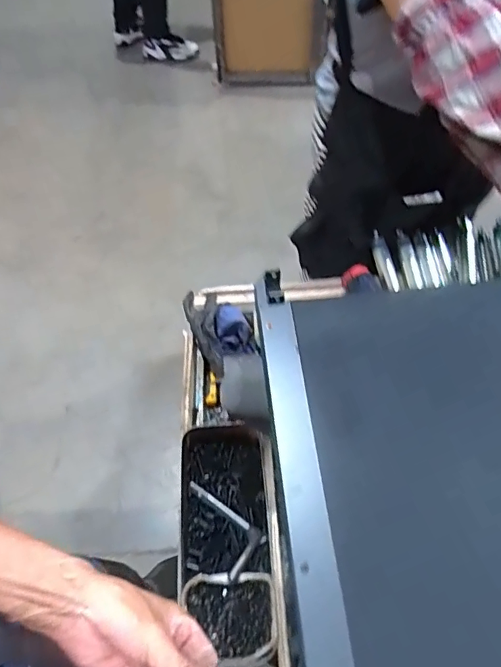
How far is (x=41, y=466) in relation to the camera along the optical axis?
4.652 ft

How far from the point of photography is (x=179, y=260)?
6.079 ft

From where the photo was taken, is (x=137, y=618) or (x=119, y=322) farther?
(x=119, y=322)

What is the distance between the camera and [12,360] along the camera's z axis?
5.617ft

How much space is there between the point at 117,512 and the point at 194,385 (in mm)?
650

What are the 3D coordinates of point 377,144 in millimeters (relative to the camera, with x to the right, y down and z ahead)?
(211, -315, 822)

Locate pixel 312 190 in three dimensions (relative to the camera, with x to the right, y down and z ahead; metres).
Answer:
(0.121, -0.279, 0.960)

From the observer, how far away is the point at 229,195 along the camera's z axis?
206.7 centimetres

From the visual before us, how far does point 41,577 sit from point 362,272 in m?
0.72

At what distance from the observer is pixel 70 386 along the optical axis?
1.67m

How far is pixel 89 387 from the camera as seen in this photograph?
1658 mm

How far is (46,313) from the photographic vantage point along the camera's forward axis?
1.84m

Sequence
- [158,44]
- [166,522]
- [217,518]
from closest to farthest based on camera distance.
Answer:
1. [217,518]
2. [166,522]
3. [158,44]

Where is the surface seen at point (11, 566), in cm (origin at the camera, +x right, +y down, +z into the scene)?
(-18.7, 18.3, 38.7)

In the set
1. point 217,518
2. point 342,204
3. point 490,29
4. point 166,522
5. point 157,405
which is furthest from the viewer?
point 157,405

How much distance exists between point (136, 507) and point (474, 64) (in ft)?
4.15

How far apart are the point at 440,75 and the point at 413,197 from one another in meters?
0.34

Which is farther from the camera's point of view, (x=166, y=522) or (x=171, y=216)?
(x=171, y=216)

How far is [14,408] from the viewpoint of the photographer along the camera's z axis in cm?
157.8

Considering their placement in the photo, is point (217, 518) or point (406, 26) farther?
point (217, 518)

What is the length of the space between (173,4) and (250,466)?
7.675 ft

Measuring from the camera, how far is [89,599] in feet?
1.30

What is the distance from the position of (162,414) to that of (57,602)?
3.694 ft
